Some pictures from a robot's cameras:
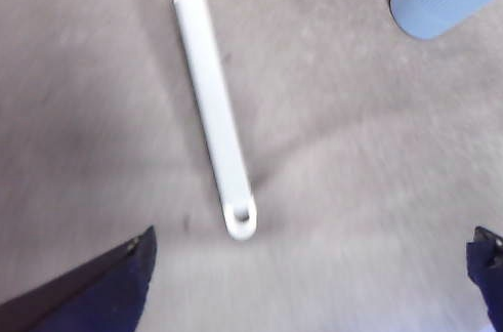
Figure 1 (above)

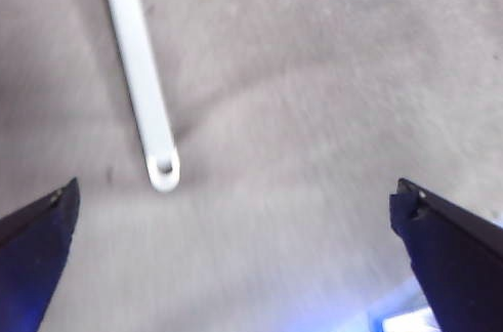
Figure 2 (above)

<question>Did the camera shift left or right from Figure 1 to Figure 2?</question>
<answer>right</answer>
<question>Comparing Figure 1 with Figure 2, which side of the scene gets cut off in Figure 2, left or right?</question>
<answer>left</answer>
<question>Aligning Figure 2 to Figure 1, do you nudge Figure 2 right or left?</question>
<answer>right</answer>
